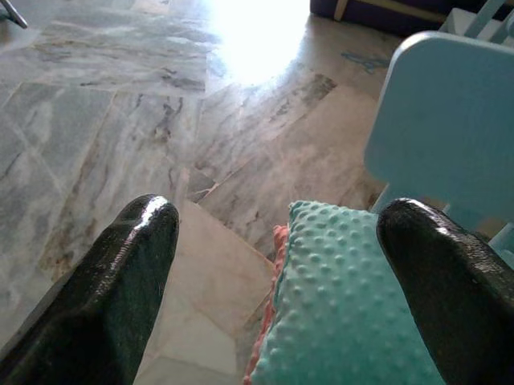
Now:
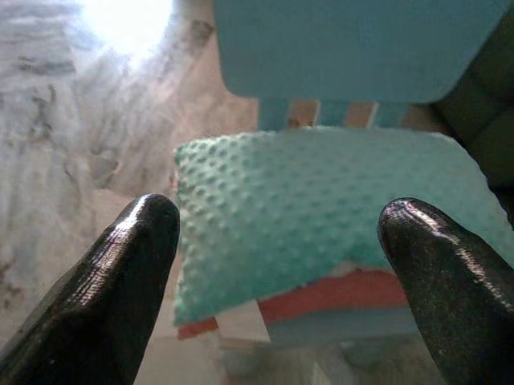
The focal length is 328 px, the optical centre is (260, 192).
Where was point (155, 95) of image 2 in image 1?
[264, 132]
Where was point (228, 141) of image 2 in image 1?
[351, 216]
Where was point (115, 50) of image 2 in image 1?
[242, 82]
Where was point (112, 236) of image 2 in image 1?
on the gripper
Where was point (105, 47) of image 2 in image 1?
[235, 77]
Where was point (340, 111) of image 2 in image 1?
[468, 219]
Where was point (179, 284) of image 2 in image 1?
[268, 341]
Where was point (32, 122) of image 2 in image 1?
[156, 124]
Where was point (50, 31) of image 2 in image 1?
[195, 53]
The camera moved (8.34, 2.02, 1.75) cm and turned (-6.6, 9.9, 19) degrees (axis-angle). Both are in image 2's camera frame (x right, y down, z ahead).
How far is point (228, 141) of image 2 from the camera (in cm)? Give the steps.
Match in image 1: (351, 216)
Lens distortion: small
With the camera's turn undone = (351, 216) rotated by (6.6, -9.9, -19) degrees = (290, 158)
Parallax in x = 290 - 228 = 62 px
Pixels from centre = 290 - 260 = 30 px
Depth = (focal length * move right - pixels from centre * move ahead) / parallax = (328 * 8.34 - 30 * 1.75) / 62 = (2735.52 - 52.5) / 62 = 2683.02 / 62 = 43.3 cm
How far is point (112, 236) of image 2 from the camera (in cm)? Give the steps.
Match in image 1: it moves with the camera, so can't triangulate
Estimated depth ≈ 7.3 cm
